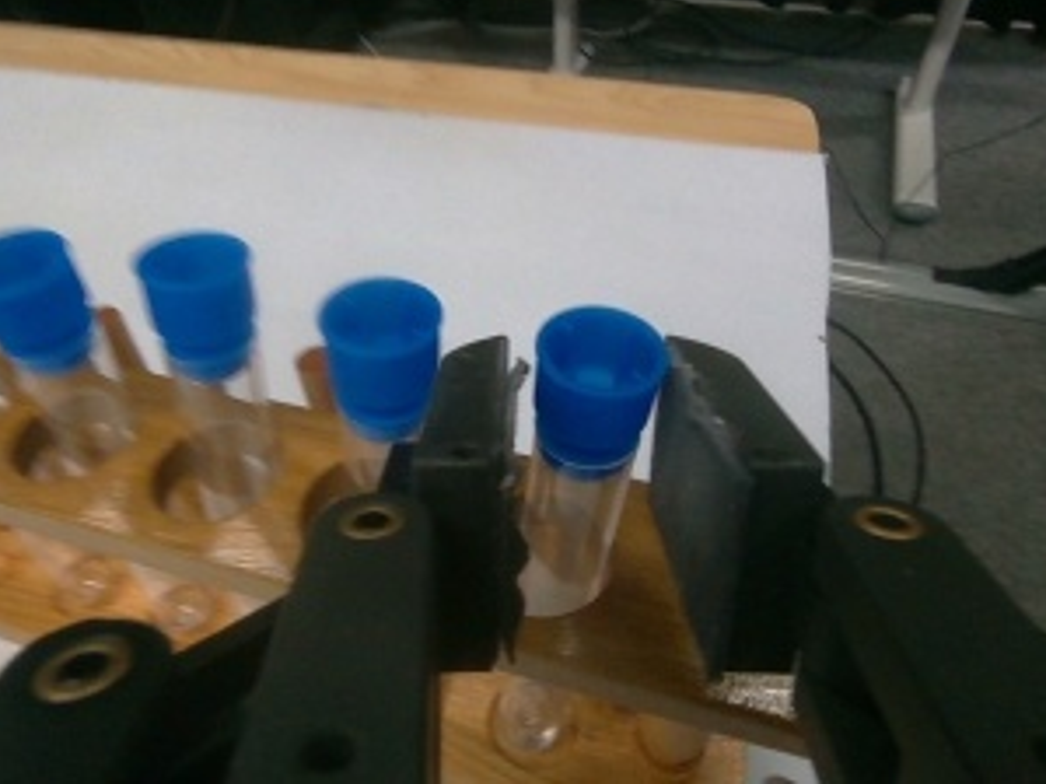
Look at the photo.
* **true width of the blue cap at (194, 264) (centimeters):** 1.4
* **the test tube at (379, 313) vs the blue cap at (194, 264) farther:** blue cap
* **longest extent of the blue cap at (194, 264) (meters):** 0.022
